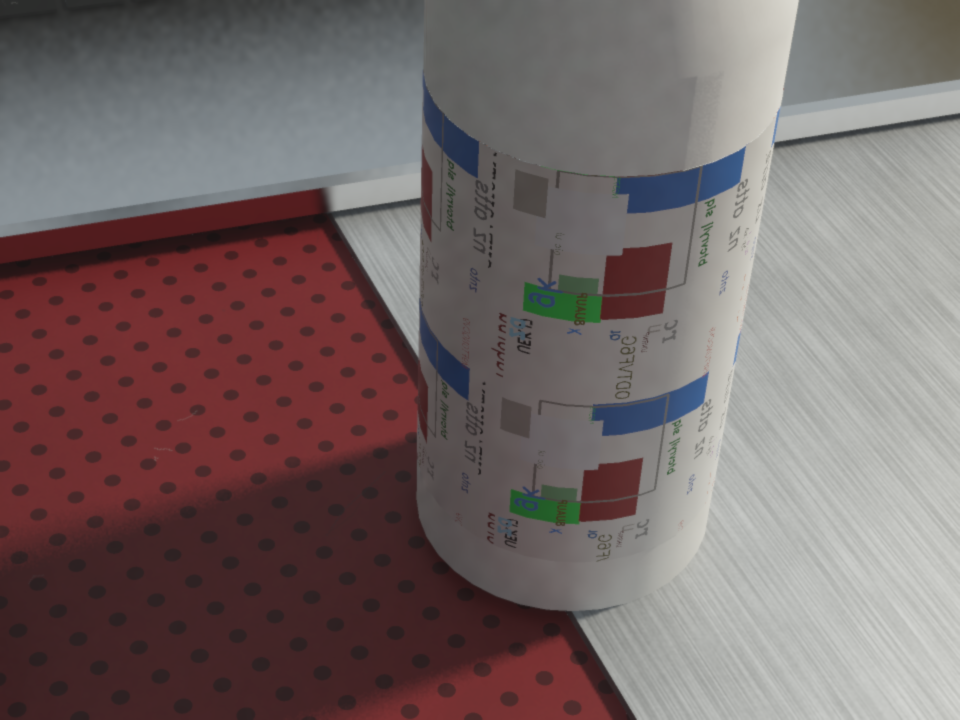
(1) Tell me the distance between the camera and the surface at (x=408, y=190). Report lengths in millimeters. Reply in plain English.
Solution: Looking through the camera, the surface at (x=408, y=190) is about 461 mm away.
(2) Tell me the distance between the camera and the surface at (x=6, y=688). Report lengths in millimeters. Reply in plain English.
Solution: Looking through the camera, the surface at (x=6, y=688) is about 349 mm away.
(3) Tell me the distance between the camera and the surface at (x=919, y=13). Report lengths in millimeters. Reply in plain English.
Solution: Looking through the camera, the surface at (x=919, y=13) is about 521 mm away.
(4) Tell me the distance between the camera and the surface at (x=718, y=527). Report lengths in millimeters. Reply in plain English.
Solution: Looking through the camera, the surface at (x=718, y=527) is about 384 mm away.
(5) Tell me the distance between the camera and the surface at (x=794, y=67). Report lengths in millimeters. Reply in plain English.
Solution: Looking through the camera, the surface at (x=794, y=67) is about 497 mm away.
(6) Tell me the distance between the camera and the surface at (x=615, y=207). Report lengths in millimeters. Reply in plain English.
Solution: Looking through the camera, the surface at (x=615, y=207) is about 296 mm away.
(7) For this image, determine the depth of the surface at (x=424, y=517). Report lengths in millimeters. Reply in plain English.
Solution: The depth at the surface at (x=424, y=517) is 377 mm.
